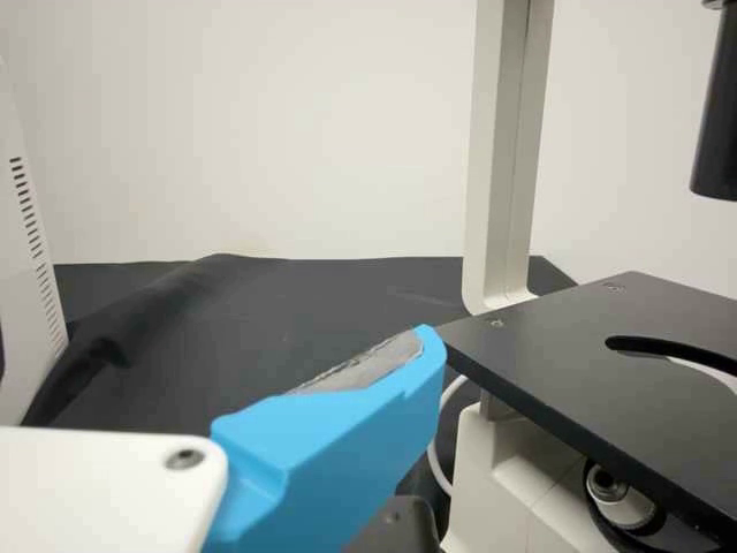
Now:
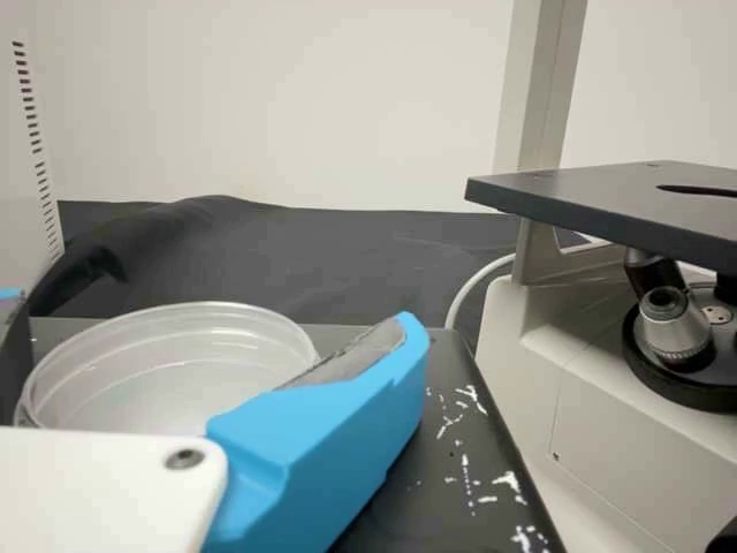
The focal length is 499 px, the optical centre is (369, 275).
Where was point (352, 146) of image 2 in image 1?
[349, 200]
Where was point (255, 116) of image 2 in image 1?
[253, 176]
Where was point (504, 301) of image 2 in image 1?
[476, 430]
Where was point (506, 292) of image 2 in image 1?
[476, 422]
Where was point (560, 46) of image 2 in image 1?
[516, 187]
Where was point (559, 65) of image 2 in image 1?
[517, 203]
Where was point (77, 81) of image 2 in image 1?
[82, 149]
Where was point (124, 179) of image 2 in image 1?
[130, 239]
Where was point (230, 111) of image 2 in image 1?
[229, 172]
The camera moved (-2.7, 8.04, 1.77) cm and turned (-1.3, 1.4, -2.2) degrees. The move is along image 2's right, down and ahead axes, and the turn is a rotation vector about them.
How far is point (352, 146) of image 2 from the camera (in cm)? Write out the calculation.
In image 1: (349, 200)
Lens distortion: small
Without the rotation = (349, 200) rotated by (1.3, -1.4, 2.2) degrees = (340, 187)
Shift in y = 187 - 146 = 41 px
Pixels from centre = 187 - 275 = -88 px
Depth = (focal length × move down - pixels from centre × move ahead) / shift = (499 × 8.04 - (-88) × 1.77) / 41 = (4011.96 - (-155.76)) / 41 = 4167.72 / 41 = 101.7 cm
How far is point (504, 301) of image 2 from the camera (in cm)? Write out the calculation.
In image 1: (476, 430)
Lens distortion: small
Without the rotation = (476, 430) rotated by (1.3, -1.4, 2.2) degrees = (457, 421)
Shift in y = 421 - 301 = 120 px
Pixels from centre = 421 - 275 = 146 px
Depth = (focal length × move down - pixels from centre × move ahead) / shift = (499 × 8.04 - 146 × 1.77) / 120 = (4011.96 - 258.42) / 120 = 3753.54 / 120 = 31.3 cm
